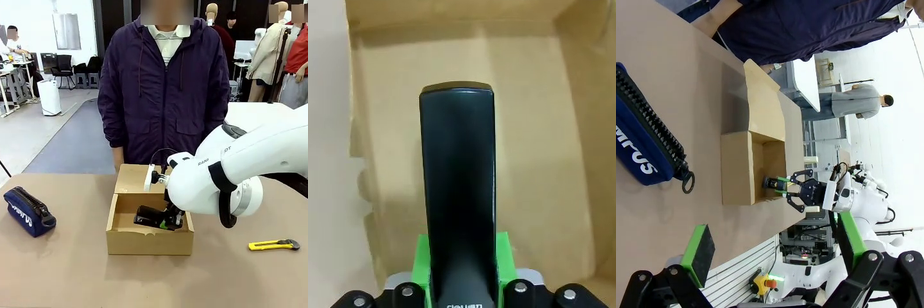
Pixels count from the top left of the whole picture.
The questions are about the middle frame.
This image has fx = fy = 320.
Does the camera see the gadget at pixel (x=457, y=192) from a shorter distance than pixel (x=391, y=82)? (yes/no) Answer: Yes
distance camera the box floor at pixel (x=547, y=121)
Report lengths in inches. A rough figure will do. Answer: Its depth is about 10 inches.
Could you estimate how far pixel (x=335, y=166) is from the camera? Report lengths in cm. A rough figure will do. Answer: Maybe 22 centimetres.
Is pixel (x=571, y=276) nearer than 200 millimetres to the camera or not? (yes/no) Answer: No
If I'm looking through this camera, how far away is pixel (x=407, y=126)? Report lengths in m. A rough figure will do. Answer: I'd estimate 0.24 metres.
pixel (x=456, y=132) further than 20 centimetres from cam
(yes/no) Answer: No
